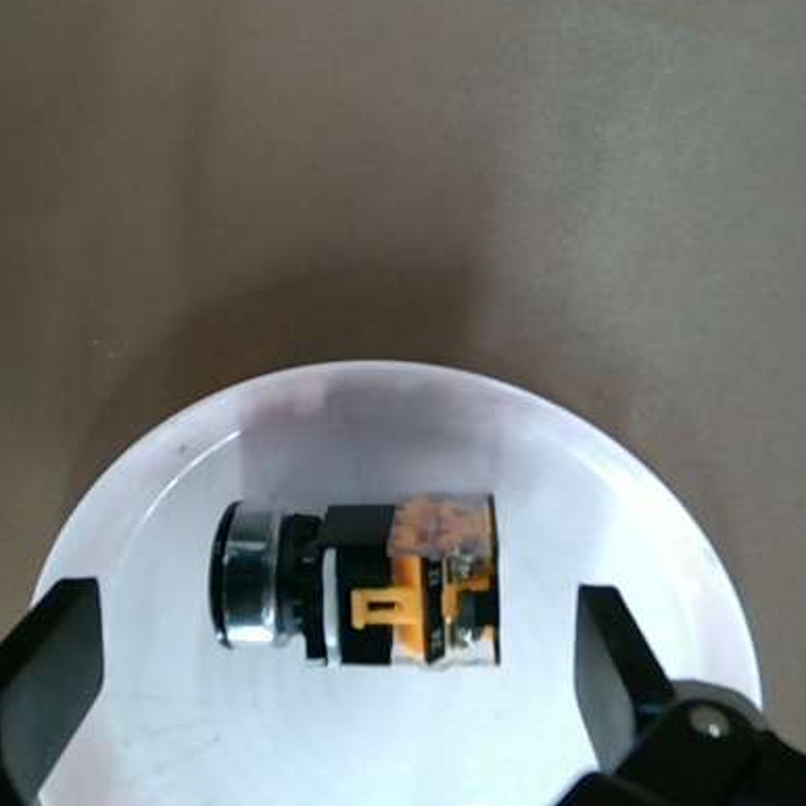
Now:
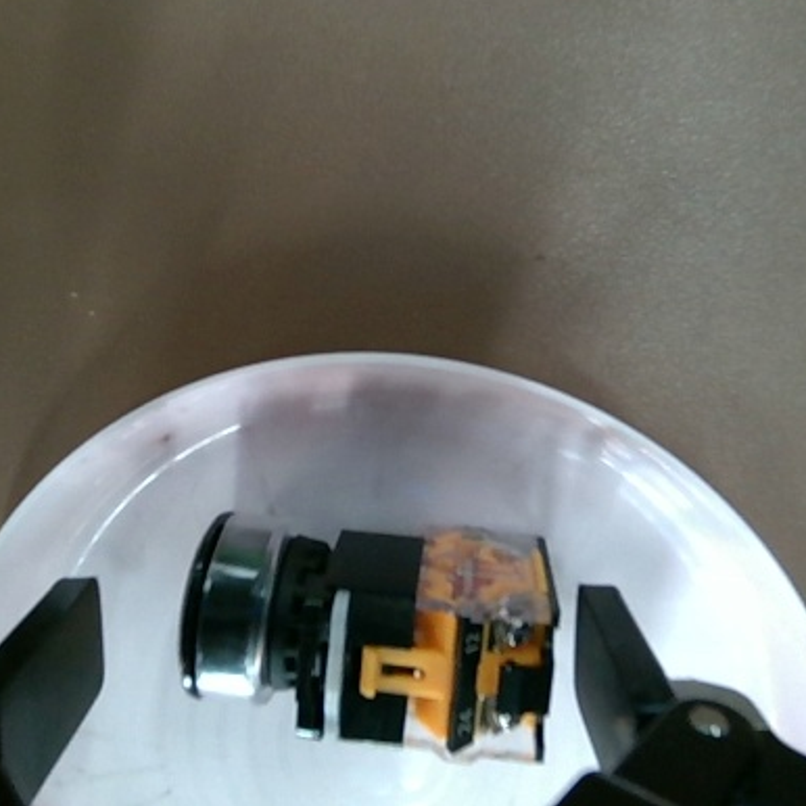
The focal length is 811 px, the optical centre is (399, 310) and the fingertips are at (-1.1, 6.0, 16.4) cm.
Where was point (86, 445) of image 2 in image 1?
[119, 461]
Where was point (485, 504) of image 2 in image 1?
[445, 473]
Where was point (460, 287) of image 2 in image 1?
[408, 302]
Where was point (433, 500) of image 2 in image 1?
[402, 474]
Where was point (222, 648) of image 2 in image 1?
[243, 604]
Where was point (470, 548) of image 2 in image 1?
[434, 508]
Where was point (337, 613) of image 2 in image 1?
[327, 566]
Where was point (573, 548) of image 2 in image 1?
[516, 500]
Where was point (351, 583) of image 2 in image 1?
[337, 542]
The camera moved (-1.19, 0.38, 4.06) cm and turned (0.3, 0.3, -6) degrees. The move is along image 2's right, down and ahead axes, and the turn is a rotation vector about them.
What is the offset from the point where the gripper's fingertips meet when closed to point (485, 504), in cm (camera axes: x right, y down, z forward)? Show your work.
Same point in image 1: (445, 473)
Lens distortion: small
Without the rotation = (445, 473) rotated by (-0.3, -0.3, 6) degrees = (423, 481)
Disparity in x = 423 - 485 = -62 px
Pixels from centre = 423 - 399 = 24 px
Depth = (focal length × move right - pixels from centre × move ahead) / disparity = (811 × (-1.19) - 24 × 4.06) / (-62) = (-965.09 - 97.44) / (-62) = -1062.53 / (-62) = 17.1 cm
Right of the camera = (x - centre x) × depth / focal length = (485 - 399) × 17.1 / 811 = 1.8 cm
Down from the camera = (y - centre y) × depth / focal length = (504 - 310) × 17.1 / 811 = 4.1 cm
From the fingertips = (right, down, depth) - fingertips = (1.8, 4.1, 17.1) - (-1.1, 6.0, 16.4) = (2.9, -1.9, 0.7) cm
Would closing now pinch that exact spot? maybe
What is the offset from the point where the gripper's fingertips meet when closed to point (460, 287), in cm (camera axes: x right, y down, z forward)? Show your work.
Same point in image 1: (408, 302)
Lens distortion: small
Without the rotation = (408, 302) rotated by (-0.3, -0.3, 6) degrees = (404, 307)
Disparity in x = 404 - 460 = -56 px
Pixels from centre = 404 - 399 = 5 px
Depth = (focal length × move right - pixels from centre × move ahead) / disparity = (811 × (-1.19) - 5 × 4.06) / (-56) = (-965.09 - 20.3) / (-56) = -985.39 / (-56) = 17.6 cm
Right of the camera = (x - centre x) × depth / focal length = (460 - 399) × 17.6 / 811 = 1.3 cm
Down from the camera = (y - centre y) × depth / focal length = (287 - 310) × 17.6 / 811 = -0.5 cm
From the fingertips = (right, down, depth) - fingertips = (1.3, -0.5, 17.6) - (-1.1, 6.0, 16.4) = (2.4, -6.5, 1.2) cm
Would closing now pinch that exact spot? no
